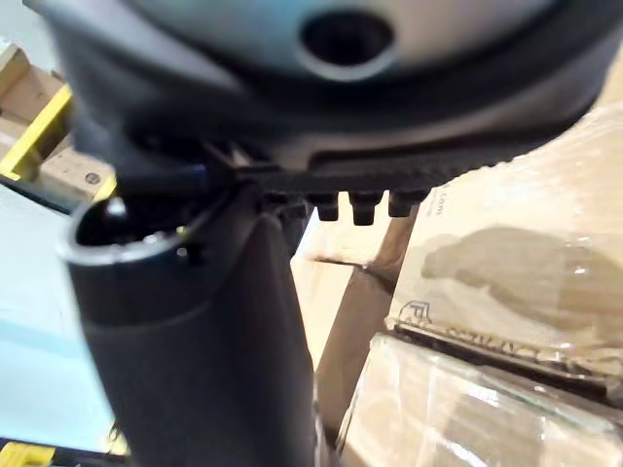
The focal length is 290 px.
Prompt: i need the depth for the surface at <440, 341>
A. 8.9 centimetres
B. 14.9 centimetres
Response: B

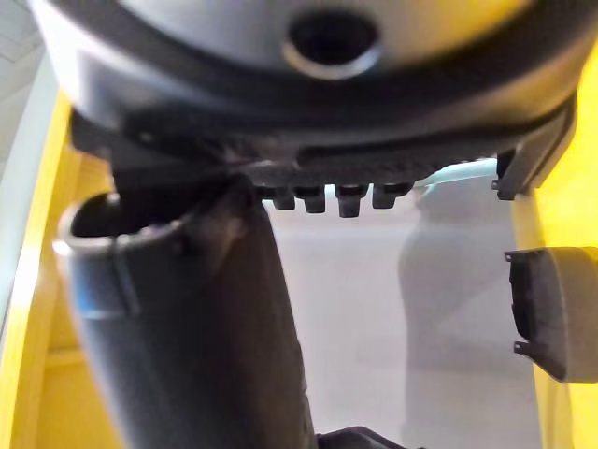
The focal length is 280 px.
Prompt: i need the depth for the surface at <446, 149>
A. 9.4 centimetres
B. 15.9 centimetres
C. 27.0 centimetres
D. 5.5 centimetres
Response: D

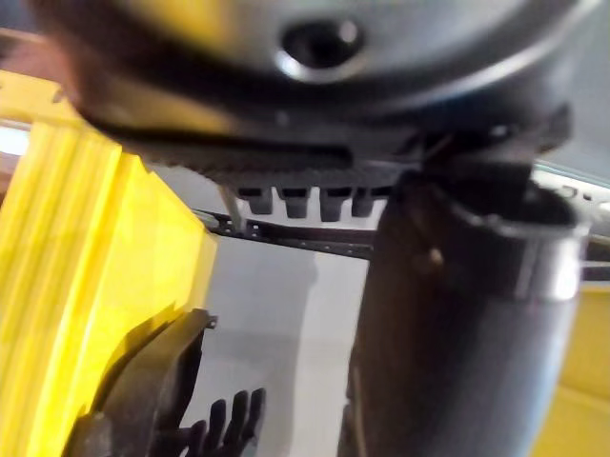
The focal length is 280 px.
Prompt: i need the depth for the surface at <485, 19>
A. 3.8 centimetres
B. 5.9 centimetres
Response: A

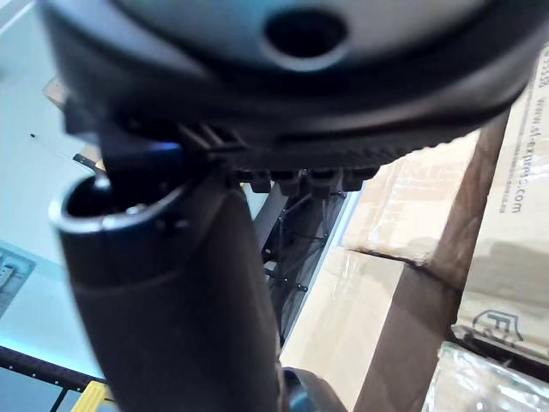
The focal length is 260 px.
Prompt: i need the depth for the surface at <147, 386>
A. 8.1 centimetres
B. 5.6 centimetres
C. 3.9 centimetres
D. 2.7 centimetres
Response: B

